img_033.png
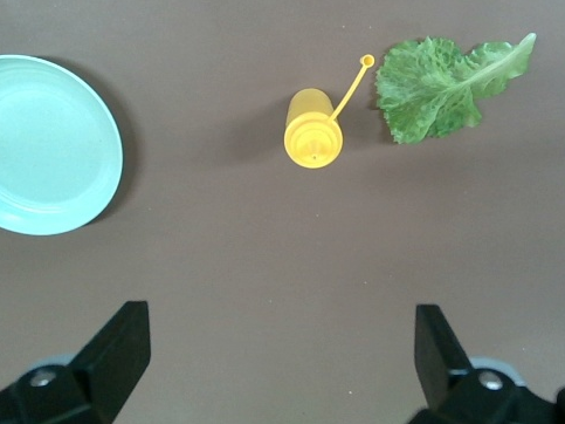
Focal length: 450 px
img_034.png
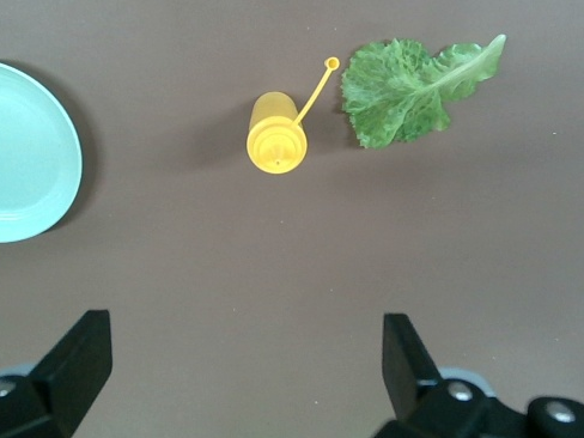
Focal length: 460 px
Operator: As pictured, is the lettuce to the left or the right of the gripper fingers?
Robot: right
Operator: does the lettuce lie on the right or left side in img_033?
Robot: right
